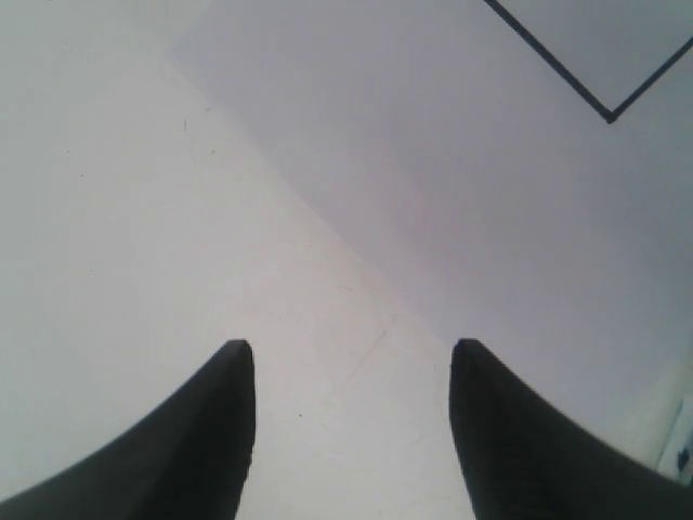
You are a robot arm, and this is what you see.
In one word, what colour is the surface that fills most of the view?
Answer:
White
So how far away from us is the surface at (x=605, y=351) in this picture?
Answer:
0.190 m.
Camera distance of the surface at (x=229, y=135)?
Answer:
0.211 m.
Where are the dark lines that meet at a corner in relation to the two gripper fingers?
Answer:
The dark lines are above the gripper fingers, toward the upper right of the picture.
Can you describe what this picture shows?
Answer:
Two dark gripper fingers reach in over a pale, lightly marked surface, with a shaded band across it and dark lines meeting at a corner in the upper right.
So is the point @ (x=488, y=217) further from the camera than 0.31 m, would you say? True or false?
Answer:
False.
